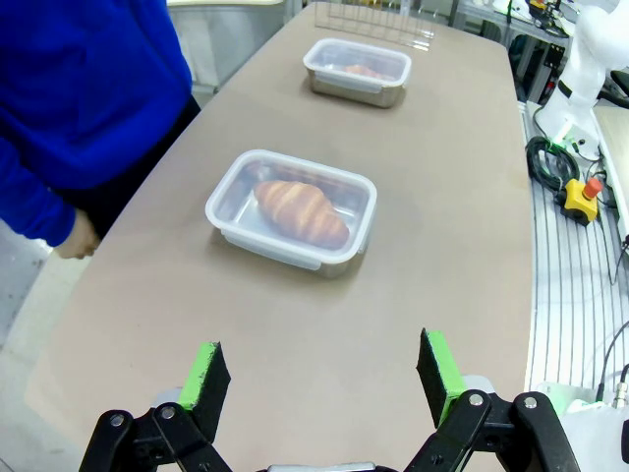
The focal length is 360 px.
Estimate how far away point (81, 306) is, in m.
0.40
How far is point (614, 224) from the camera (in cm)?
65.5
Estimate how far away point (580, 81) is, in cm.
63.5
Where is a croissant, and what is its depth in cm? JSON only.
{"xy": [300, 211], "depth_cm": 43.6}
